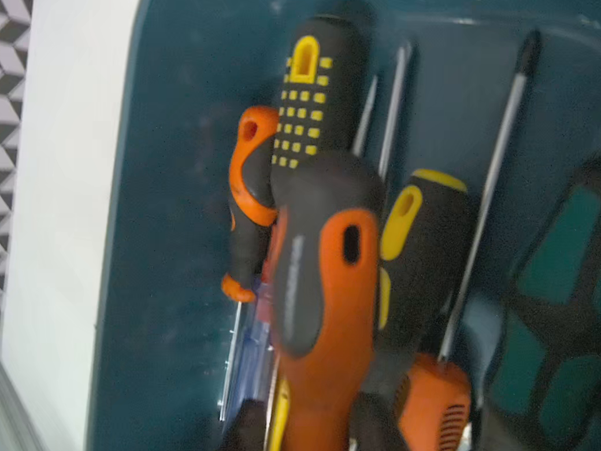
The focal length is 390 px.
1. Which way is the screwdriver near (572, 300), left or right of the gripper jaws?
Right.
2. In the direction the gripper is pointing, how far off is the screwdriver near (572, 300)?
~0.6cm.
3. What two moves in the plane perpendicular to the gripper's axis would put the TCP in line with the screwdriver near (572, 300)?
Right by 6.4cm, up by 2.7cm.
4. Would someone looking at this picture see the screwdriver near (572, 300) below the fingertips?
No.
